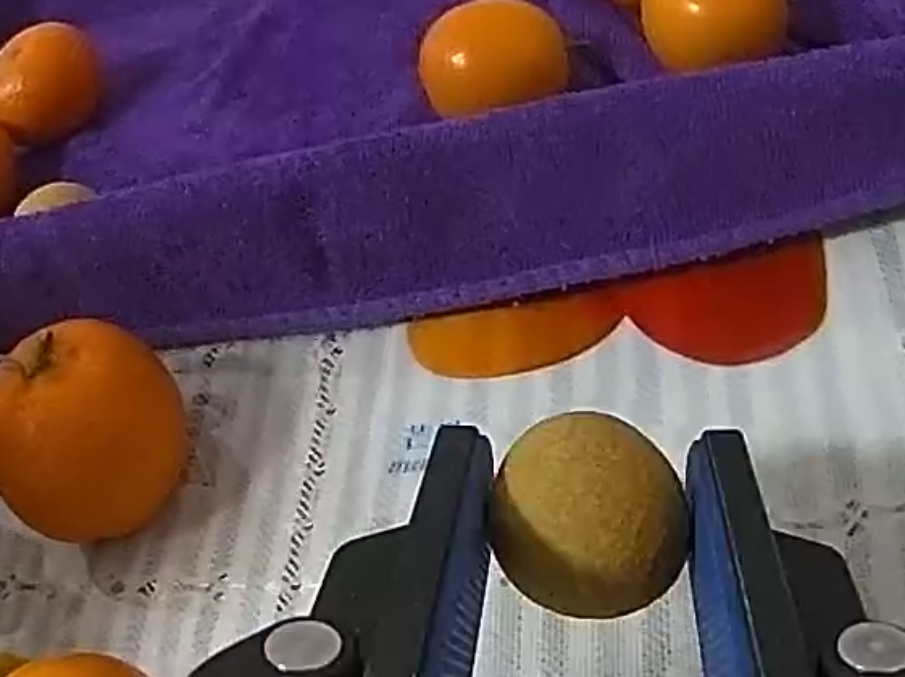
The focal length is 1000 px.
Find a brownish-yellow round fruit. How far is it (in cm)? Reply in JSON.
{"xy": [583, 503], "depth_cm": 10.4}
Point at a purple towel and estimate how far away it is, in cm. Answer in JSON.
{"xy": [268, 161], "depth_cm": 18.6}
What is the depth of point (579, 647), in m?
0.141
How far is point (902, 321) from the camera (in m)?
0.171
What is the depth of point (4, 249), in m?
0.196
